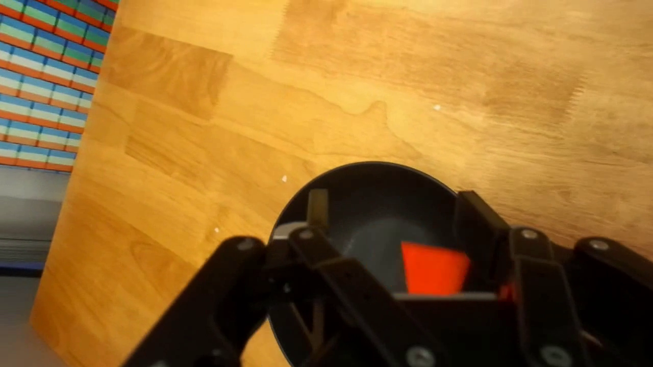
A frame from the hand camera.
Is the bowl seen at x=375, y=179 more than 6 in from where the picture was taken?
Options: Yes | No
Yes
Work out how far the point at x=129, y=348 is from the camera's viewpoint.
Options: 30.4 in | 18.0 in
18.0 in
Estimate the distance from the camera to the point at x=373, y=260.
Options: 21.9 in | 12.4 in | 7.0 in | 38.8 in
12.4 in
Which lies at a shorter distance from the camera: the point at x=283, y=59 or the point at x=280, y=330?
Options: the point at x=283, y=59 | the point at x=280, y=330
the point at x=280, y=330
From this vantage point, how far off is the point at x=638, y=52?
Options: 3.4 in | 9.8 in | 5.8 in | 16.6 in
9.8 in
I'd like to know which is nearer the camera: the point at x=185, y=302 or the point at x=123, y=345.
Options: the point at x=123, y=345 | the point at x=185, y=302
the point at x=185, y=302
